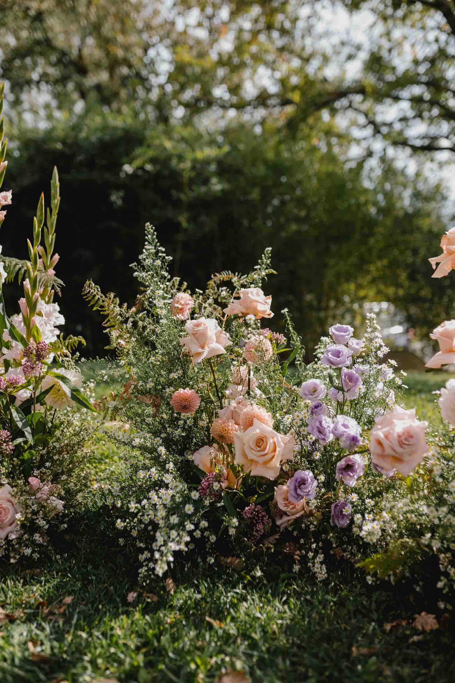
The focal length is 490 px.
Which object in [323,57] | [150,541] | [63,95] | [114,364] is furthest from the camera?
[63,95]

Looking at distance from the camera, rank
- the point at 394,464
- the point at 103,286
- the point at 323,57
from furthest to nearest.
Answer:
the point at 323,57 → the point at 103,286 → the point at 394,464

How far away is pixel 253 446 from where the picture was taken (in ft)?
6.49

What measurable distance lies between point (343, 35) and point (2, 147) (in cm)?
983

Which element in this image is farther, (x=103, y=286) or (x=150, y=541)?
(x=103, y=286)

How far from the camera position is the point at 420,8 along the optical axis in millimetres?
8914

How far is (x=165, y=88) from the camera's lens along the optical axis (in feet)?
38.3

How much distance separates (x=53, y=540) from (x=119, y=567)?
44 centimetres

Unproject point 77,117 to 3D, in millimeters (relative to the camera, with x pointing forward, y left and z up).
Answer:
(7586, 2341, 3496)

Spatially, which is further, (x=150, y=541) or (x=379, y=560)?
(x=150, y=541)

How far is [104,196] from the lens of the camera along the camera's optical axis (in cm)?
722

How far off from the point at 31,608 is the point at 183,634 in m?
0.60

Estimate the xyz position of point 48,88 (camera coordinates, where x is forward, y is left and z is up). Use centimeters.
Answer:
(1334, 491, 692)

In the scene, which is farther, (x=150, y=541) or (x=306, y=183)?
(x=306, y=183)

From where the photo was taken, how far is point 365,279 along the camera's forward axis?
9336 millimetres

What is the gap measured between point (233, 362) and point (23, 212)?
591 cm

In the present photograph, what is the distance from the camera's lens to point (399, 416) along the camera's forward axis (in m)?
1.79

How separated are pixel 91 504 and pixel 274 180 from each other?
6.37 m

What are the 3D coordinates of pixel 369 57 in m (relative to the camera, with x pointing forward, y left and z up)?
(9.53, -2.77, 5.56)

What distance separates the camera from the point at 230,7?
9266 millimetres

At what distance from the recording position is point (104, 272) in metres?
7.38

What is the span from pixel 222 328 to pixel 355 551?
115 centimetres

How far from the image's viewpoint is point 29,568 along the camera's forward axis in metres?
2.12
